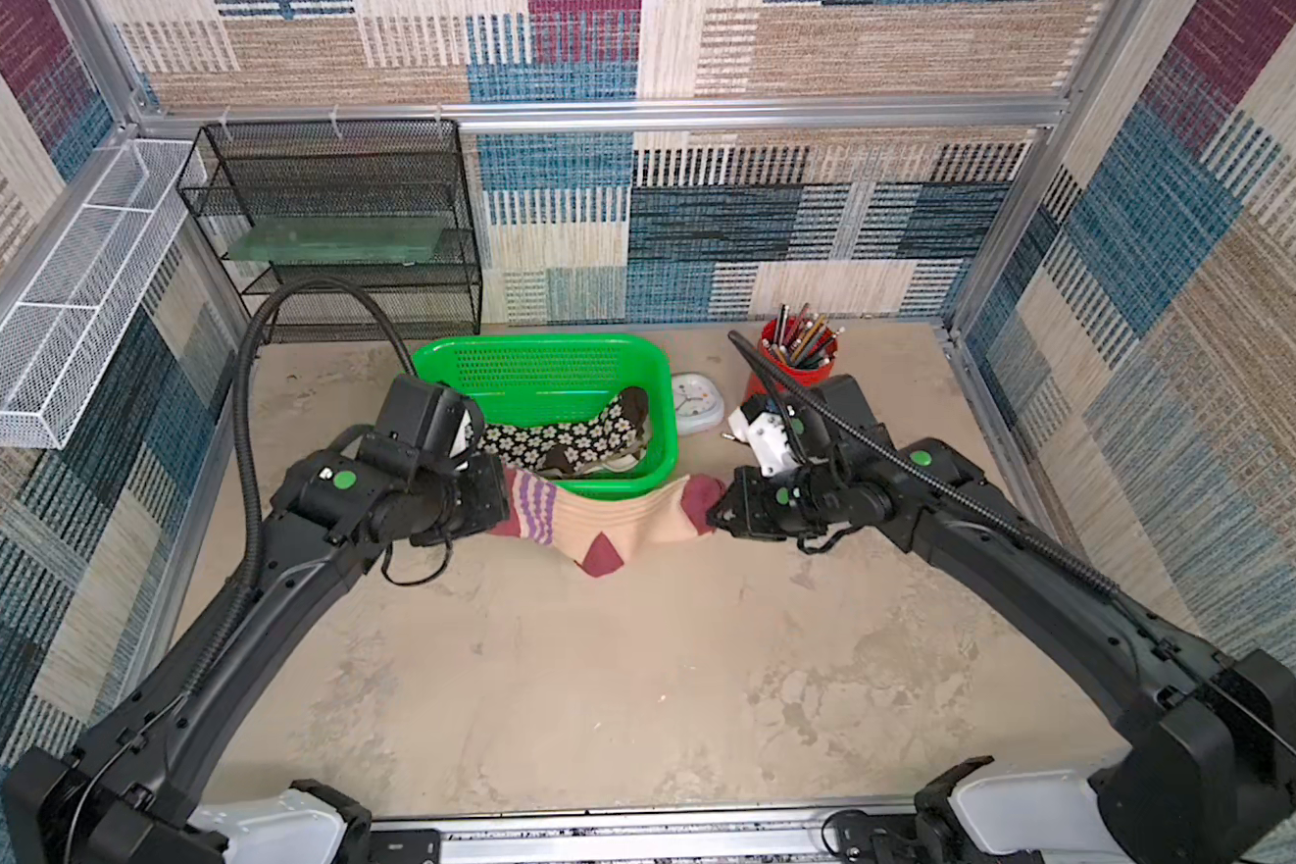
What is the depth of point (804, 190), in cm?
108.9
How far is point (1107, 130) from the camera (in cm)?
91.9
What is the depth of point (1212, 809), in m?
0.406
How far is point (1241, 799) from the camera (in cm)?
43.8
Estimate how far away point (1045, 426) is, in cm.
105.5
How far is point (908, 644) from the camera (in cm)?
89.6
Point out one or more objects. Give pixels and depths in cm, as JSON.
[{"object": "black wire mesh shelf", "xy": [334, 225], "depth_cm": 108.5}, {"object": "green glass plate", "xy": [406, 238], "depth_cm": 108.6}]
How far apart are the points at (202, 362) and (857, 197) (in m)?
1.017
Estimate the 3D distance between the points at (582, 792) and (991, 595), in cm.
48.5
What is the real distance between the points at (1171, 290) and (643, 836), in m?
0.828
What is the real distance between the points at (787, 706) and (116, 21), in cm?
111.1
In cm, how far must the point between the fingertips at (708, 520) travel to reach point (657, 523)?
5.6
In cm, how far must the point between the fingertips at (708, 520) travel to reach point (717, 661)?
19.7
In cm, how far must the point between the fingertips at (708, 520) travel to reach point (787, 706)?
24.9
